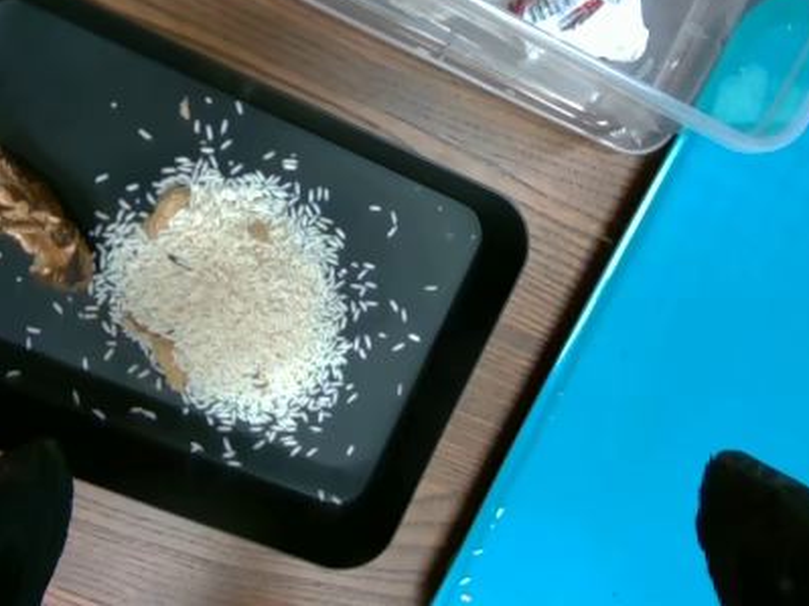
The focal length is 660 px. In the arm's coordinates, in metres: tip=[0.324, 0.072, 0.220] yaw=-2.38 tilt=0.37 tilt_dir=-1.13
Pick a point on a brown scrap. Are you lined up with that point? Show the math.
Brown scrap: at (9, 201)
Going straight down, the gripper lands at: (330, 262)
Gap right in the picture ~ -0.134 m
Gap up in the picture ~ 0.029 m
Picture right, in the arm's axes = (cos(yaw), sin(yaw)) = (cos(-2.38), sin(-2.38)) = (-0.724, -0.690)
Picture up, in the arm's axes = (-sin(yaw), cos(yaw)) = (0.690, -0.724)
Move = gap right * picture right + gap up * picture up = -0.134 * (-0.724, -0.690) + 0.029 * (0.690, -0.724) = (0.117, 0.071) m
Target = tip + move = (0.324, 0.072) + (0.117, 0.071) = (0.441, 0.143) m
Distance to move = sqrt(0.117**2 + 0.071**2) = 0.137 m
Lined up (within 0.02 m)? 0.137 >= 0.02, so no
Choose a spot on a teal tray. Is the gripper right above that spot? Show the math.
Teal tray: at (801, 335)
Going straight down, the gripper lands at: (330, 262)
Gap right in the picture ~ 0.251 m
Gap up in the picture ~ -0.041 m
Picture right, in the arm's axes = (cos(yaw), sin(yaw)) = (cos(-2.38), sin(-2.38)) = (-0.724, -0.690)
Picture up, in the arm's axes = (-sin(yaw), cos(yaw)) = (0.690, -0.724)
Move = gap right * picture right + gap up * picture up = 0.251 * (-0.724, -0.690) + (-0.041) * (0.690, -0.724) = (-0.210, -0.144) m
Target = tip + move = (0.324, 0.072) + (-0.210, -0.144) = (0.114, -0.072) m
Distance to move = sqrt((-0.210)**2 + (-0.144)**2) = 0.255 m
Lined up (within 0.02 m)? 0.255 >= 0.02, so no
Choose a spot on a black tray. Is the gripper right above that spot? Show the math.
Black tray: at (13, 67)
Going straight down, the gripper lands at: (330, 262)
Gap right in the picture ~ -0.139 m
Gap up in the picture ~ 0.087 m
Picture right, in the arm's axes = (cos(yaw), sin(yaw)) = (cos(-2.38), sin(-2.38)) = (-0.724, -0.690)
Picture up, in the arm's axes = (-sin(yaw), cos(yaw)) = (0.690, -0.724)
Move = gap right * picture right + gap up * picture up = -0.139 * (-0.724, -0.690) + 0.087 * (0.690, -0.724) = (0.161, 0.033) m
Target = tip + move = (0.324, 0.072) + (0.161, 0.033) = (0.485, 0.105) m
Distance to move = sqrt(0.161**2 + 0.033**2) = 0.164 m
Lined up (within 0.02 m)? 0.164 >= 0.02, so no
